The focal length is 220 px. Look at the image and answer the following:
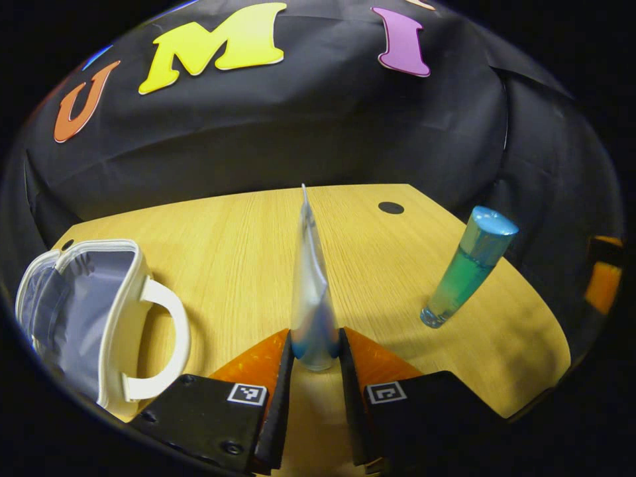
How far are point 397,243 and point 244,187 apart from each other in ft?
1.238

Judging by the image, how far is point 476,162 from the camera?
0.549 metres

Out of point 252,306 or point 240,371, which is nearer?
point 240,371

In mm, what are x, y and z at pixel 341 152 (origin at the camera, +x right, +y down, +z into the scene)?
(57, -239, 476)

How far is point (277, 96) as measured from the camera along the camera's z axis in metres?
0.353

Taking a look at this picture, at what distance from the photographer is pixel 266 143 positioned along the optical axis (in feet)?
1.388

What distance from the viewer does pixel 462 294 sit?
145 mm

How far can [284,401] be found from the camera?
0.062m

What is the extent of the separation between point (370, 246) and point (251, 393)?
274 mm

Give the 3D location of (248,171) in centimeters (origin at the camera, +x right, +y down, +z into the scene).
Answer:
(-16.2, -17.8, 45.9)

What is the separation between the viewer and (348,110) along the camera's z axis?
0.407 m

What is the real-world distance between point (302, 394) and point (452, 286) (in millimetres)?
164

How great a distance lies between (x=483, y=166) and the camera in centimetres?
56.1

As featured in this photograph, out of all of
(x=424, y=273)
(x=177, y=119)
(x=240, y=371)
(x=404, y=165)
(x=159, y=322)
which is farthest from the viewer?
(x=404, y=165)

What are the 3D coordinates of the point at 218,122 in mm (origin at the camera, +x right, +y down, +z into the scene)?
(-215, -286, 360)

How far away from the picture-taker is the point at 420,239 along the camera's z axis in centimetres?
32.6

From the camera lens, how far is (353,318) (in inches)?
7.98

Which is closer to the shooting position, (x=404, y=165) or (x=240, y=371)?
(x=240, y=371)

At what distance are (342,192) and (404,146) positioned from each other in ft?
0.768

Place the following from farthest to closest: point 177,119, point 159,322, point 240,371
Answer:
point 177,119, point 159,322, point 240,371

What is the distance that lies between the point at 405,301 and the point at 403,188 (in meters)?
0.411

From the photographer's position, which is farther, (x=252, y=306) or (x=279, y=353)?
(x=252, y=306)

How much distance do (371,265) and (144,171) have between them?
1.837 feet
